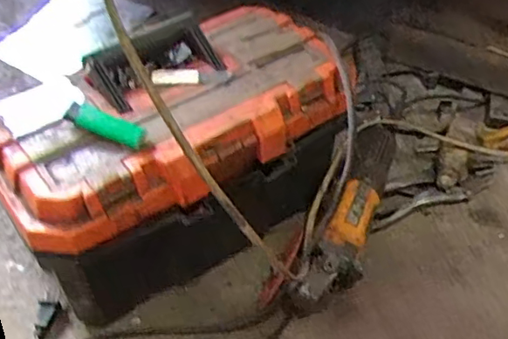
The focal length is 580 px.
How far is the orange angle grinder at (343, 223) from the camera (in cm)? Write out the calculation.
Opposite edges: (387, 128), (302, 317)
Real size ≈ 24.7 cm
Size in the image = √((387 − 302)² + (317 − 128)²) = 207 px
Depth = focal length × real size ÷ size in the image = 580 × 24.7 ÷ 207 = 69.2 cm
